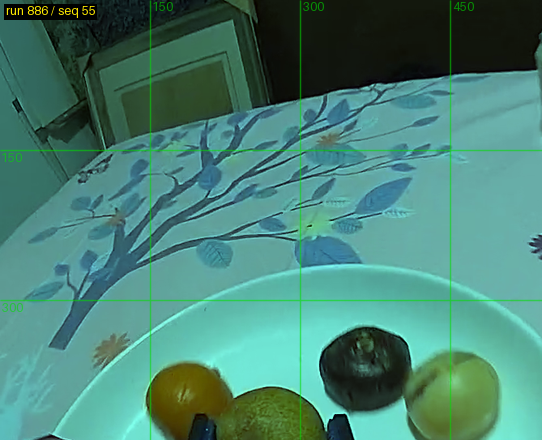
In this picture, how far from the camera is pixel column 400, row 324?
approx. 24.1 cm

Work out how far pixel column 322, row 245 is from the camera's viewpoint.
approx. 35.5 cm

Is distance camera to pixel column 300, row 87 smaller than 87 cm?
no

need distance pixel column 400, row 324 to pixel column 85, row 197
approx. 47.3 cm

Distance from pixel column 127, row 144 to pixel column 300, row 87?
approx. 72.6 cm

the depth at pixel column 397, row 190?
approx. 38.0 cm

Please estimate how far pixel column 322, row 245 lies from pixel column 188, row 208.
approx. 16.6 cm

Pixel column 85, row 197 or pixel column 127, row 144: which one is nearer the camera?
pixel column 85, row 197

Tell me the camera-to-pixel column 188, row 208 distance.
approx. 47.0 cm

